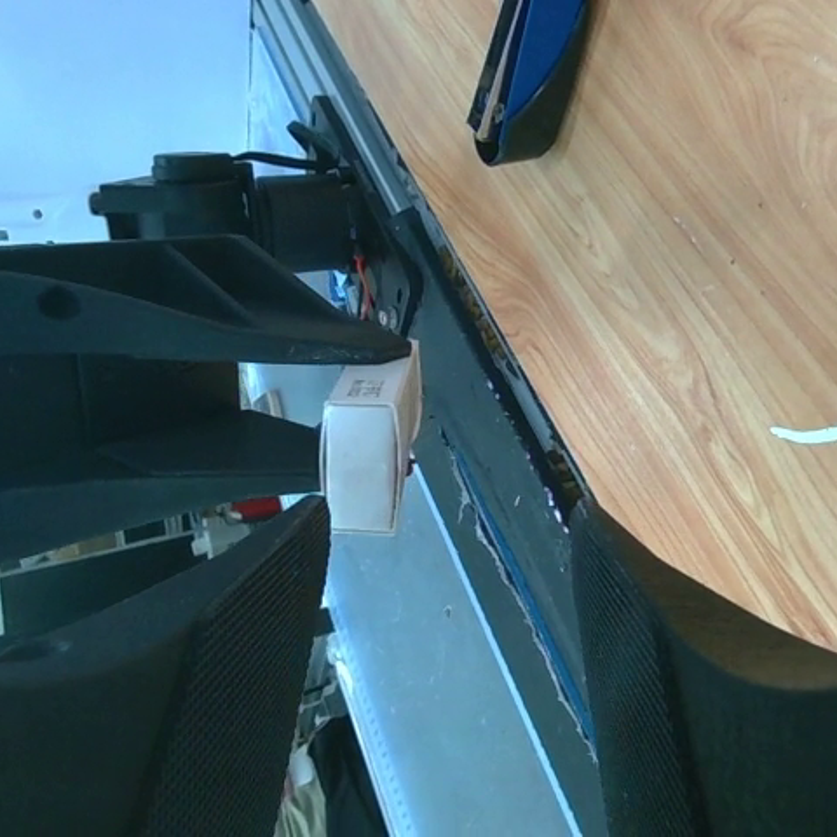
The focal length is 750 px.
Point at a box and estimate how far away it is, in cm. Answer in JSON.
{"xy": [370, 445], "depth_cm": 15.9}
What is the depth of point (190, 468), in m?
0.191
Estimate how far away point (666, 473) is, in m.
0.270
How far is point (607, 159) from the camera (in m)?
0.269
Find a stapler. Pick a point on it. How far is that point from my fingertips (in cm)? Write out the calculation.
Where the fingertips would meet: at (447, 513), depth ≈ 14.9 cm
Stapler: at (532, 70), depth ≈ 26.7 cm
Forward = object depth − fingertip depth = 26.7 − 14.9 = 11.8 cm
Right of the fingertips ≈ 2.6 cm
Down from the fingertips ≈ -14.2 cm
Straight-line distance = √(forward² + right² + down²) = √(11.8² + 2.6² + (-14.2)²) = 18.6 cm
